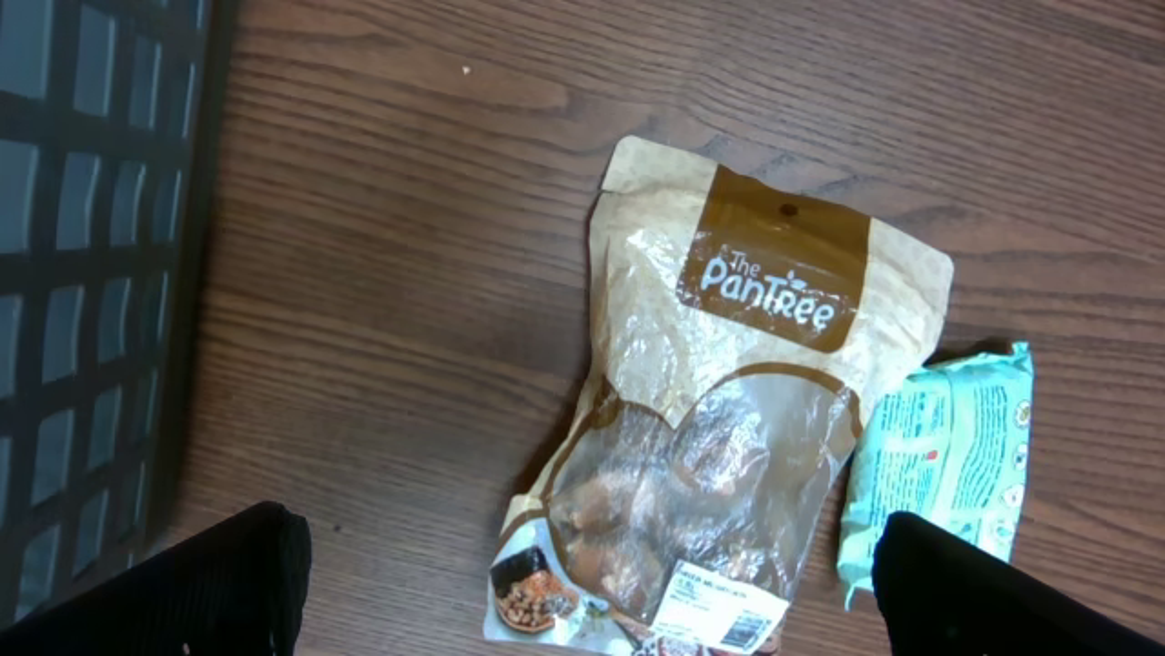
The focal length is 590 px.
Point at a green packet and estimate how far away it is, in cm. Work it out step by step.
Pixel: (940, 456)
Edge pixels: (852, 467), (1024, 483)
Apparent size = sqrt((1024 - 852)^2 + (483 - 467)^2) = 173 px
Real size ≈ 7.7 cm
Depth = focal length * real size / apparent size = 590 * 7.7 / 173 = 26.3 cm
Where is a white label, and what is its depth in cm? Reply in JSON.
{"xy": [718, 613], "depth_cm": 25.0}
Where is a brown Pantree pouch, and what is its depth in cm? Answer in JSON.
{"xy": [770, 297], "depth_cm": 23.6}
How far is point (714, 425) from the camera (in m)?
0.240
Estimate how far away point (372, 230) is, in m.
0.256
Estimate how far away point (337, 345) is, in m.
0.262
